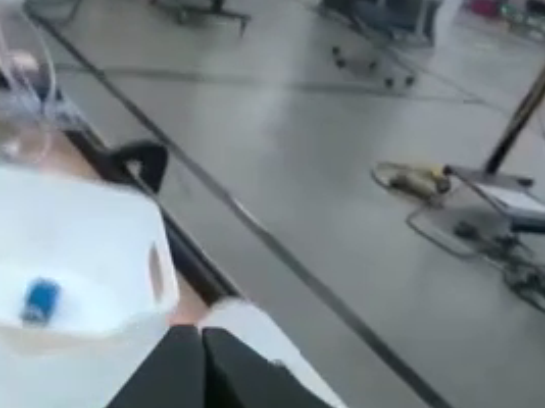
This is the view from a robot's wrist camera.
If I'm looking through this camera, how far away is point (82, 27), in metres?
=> Around 4.308 m.
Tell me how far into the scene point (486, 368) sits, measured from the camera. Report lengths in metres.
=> Depth: 2.491 m.
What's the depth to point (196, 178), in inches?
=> Somewhere near 117.3 in.
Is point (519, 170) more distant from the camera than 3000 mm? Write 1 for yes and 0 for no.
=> 1
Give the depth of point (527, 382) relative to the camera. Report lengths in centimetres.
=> Point (527, 382) sits about 251.2 cm away.
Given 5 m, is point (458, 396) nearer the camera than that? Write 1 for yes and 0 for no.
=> 1
